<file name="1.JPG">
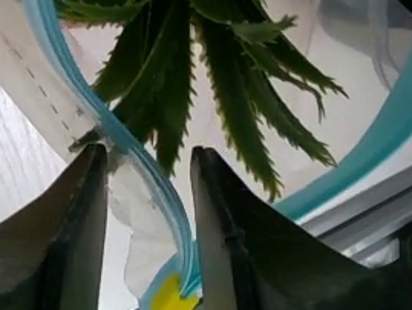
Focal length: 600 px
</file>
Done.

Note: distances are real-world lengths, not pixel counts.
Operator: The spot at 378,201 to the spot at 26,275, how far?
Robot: 47.2 centimetres.
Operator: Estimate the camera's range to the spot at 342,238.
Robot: 49.4 centimetres.
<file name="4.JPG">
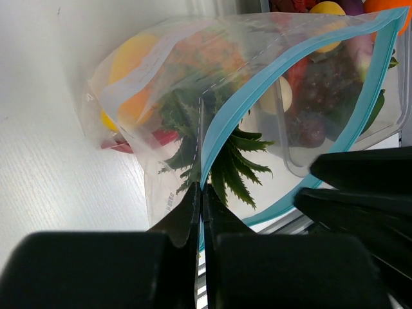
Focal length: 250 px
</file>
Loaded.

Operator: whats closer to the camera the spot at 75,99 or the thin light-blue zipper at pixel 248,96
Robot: The thin light-blue zipper at pixel 248,96.
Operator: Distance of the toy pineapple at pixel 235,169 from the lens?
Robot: 18.4 centimetres.
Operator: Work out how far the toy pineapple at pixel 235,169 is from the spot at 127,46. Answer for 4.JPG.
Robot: 21.2 centimetres.
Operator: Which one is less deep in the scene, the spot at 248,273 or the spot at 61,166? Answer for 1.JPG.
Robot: The spot at 248,273.
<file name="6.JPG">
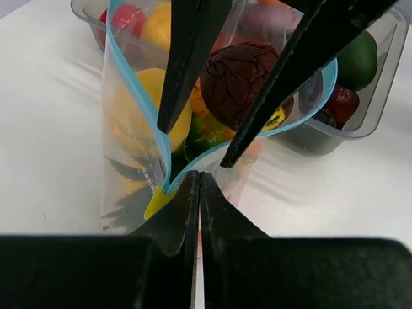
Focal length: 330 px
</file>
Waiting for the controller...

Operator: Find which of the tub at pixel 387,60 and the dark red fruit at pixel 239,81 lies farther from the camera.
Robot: The tub.
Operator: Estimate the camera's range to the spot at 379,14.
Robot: 8.8 centimetres.
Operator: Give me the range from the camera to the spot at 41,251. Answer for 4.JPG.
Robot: 3.1 centimetres.
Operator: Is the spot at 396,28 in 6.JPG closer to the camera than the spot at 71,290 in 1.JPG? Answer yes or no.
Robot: No.
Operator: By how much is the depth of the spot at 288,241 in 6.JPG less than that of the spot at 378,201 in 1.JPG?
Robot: 47.9 centimetres.
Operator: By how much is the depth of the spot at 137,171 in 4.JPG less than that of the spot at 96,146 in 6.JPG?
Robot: 7.3 centimetres.
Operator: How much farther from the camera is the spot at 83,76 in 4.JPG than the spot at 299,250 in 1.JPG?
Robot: 20.9 centimetres.
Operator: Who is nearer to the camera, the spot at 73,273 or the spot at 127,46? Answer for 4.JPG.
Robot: The spot at 73,273.
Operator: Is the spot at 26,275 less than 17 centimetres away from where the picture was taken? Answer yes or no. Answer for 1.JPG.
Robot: Yes.
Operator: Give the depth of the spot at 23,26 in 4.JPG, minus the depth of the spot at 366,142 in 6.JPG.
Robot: -19.0 centimetres.
